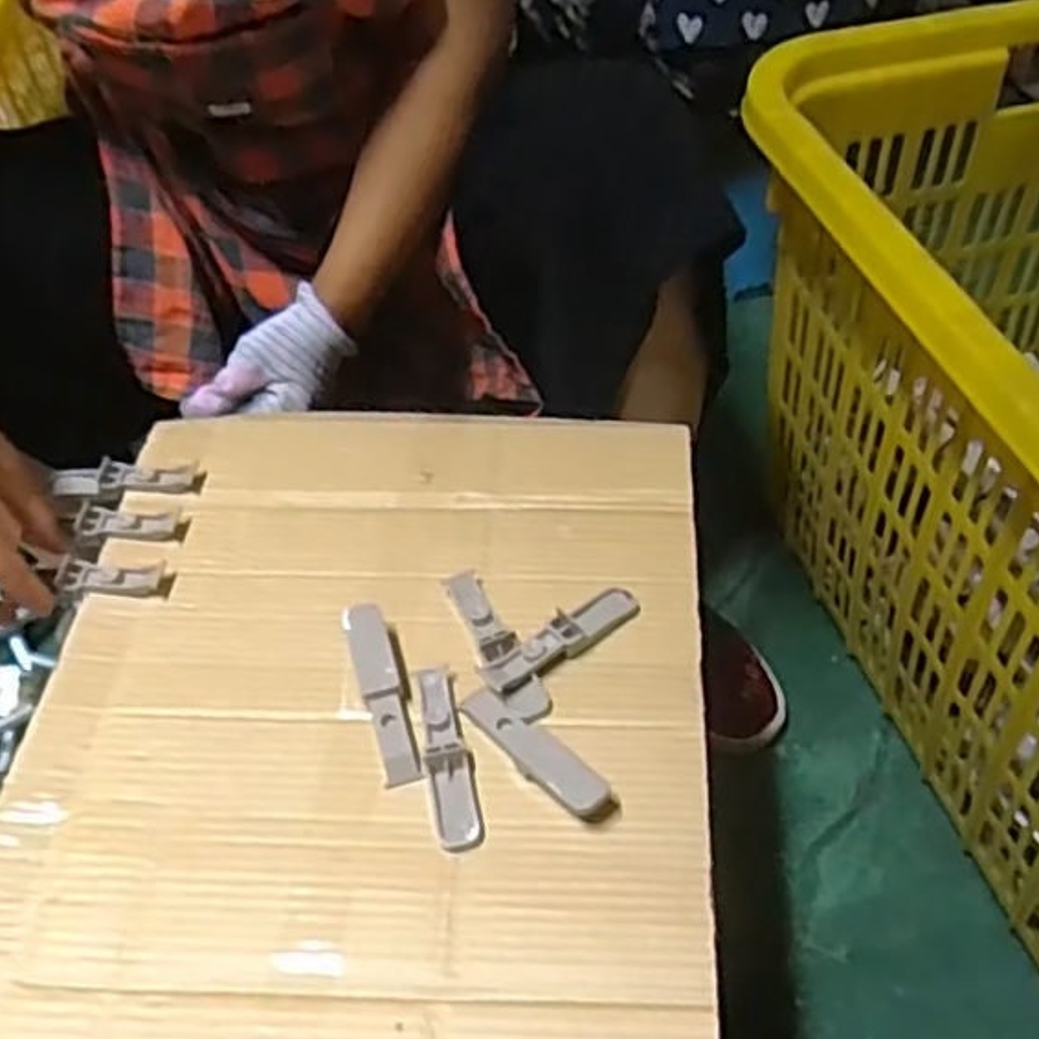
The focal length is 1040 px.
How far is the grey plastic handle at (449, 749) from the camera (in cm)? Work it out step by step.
Edge pixels: (429, 669), (465, 851)
Real size ≈ 9.1 cm
Size in the image = √((465 - 429)² + (851 - 669)²) = 186 px
Distance = focal length · real size / size in the image = 1040 · 9.1 / 186 = 50.9 cm
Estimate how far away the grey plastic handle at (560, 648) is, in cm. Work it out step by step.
Edge pixels: (493, 691), (628, 592)
Real size ≈ 9.0 cm
Size in the image = √((628 - 493)² + (691 - 592)²) = 167 px
Distance = focal length · real size / size in the image = 1040 · 9.0 / 167 = 56.0 cm
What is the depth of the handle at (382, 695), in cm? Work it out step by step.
Edge pixels: (361, 604), (406, 784)
Real size ≈ 9.4 cm
Size in the image = √((406 - 361)² + (784 - 604)²) = 186 px
Distance = focal length · real size / size in the image = 1040 · 9.4 / 186 = 52.6 cm
